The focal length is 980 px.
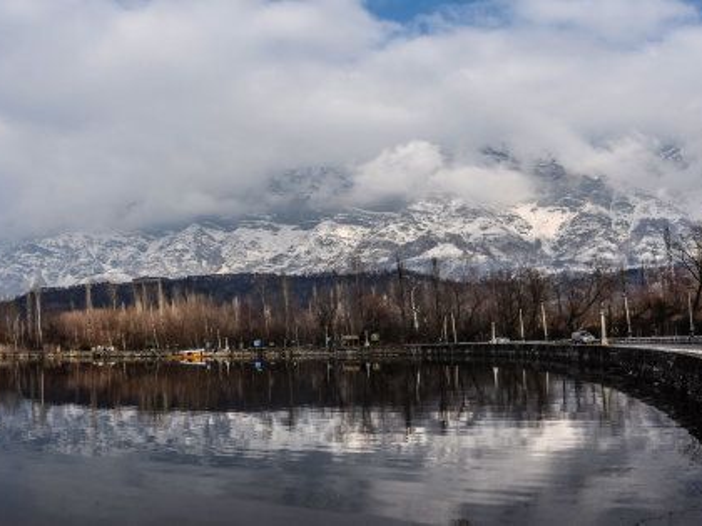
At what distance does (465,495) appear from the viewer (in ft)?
76.3

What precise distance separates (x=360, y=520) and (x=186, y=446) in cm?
1438

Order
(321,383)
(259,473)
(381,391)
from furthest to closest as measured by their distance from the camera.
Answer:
(321,383) → (381,391) → (259,473)

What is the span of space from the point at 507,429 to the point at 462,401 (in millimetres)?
14022

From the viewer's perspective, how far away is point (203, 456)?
31392mm

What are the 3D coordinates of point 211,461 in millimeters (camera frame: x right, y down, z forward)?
(-4324, 6164, 30198)

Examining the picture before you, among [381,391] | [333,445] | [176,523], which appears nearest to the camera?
[176,523]

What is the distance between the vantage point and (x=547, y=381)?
66936 mm

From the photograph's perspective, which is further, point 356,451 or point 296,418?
point 296,418

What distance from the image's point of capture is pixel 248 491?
24653 mm

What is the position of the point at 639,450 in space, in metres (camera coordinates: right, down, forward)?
(8.71, 5.67, 30.30)

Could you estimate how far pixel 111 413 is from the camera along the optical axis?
49.8 m

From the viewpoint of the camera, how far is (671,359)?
5515 centimetres

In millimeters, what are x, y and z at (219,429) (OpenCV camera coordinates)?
(-5343, 6808, 39716)

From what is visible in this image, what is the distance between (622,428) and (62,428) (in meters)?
23.3

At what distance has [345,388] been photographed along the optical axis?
65.7 metres

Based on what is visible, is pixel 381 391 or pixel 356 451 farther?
pixel 381 391

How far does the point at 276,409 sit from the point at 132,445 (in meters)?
14.0

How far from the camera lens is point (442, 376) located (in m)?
76.7

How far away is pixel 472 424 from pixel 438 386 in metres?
25.2

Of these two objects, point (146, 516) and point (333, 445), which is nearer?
point (146, 516)

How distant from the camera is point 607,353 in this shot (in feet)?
254

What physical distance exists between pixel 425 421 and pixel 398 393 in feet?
59.4
